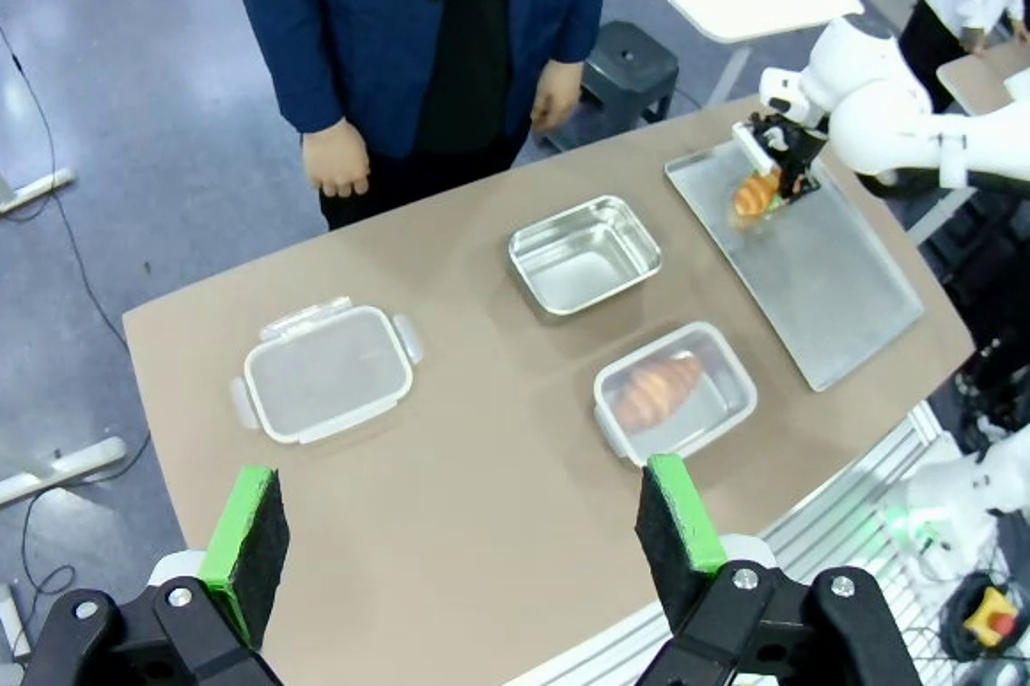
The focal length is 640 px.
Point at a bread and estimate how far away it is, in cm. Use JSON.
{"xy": [658, 387], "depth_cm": 74.6}
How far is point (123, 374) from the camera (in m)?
1.630
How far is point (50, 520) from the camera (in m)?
1.430
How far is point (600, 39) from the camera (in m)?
1.753
